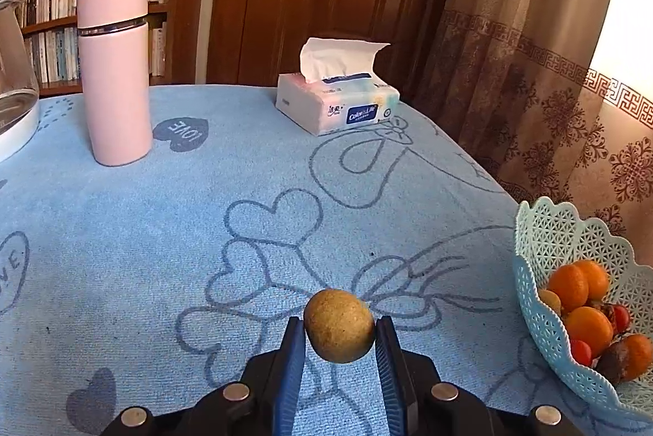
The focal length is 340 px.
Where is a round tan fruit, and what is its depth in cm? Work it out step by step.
Pixel: (338, 326)
Opposite edges: (339, 289), (339, 364)
Size in the image = 364 - 289 = 75 px
Physical size ≈ 2.7 cm
Depth = focal length × physical size / size in the image = 340 × 2.7 / 75 = 12.2 cm
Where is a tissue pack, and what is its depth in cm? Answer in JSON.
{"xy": [337, 108], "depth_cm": 35.5}
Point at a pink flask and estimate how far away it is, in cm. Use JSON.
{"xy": [115, 73], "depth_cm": 21.1}
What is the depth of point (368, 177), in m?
0.315
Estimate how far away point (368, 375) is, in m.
0.174
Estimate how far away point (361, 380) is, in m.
0.171
